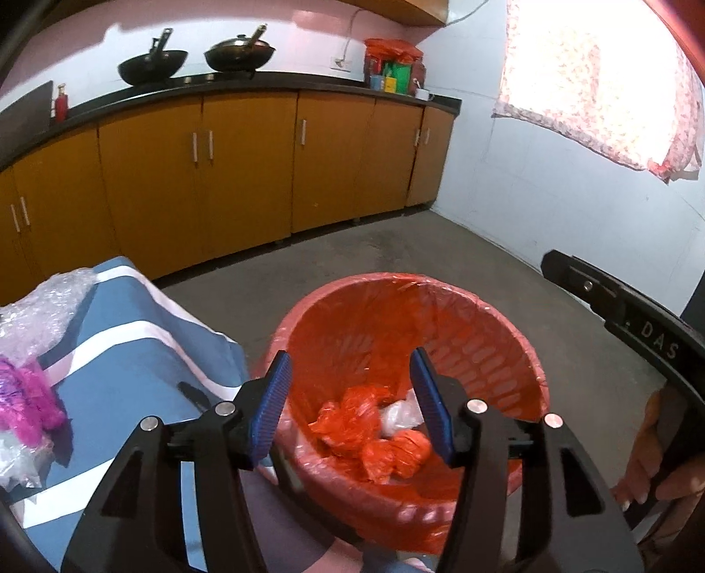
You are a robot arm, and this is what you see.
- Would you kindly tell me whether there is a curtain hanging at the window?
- Yes, a curtain is hanging at the window.
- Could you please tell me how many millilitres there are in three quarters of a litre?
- 750 millilitres
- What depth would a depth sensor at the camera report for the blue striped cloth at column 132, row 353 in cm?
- The blue striped cloth at column 132, row 353 sits about 18.4 centimetres away.
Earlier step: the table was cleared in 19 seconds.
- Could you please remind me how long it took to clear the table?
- Clearing the table took 19 seconds.
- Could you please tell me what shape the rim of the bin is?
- Round
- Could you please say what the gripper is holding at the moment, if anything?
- Nothing, it's empty
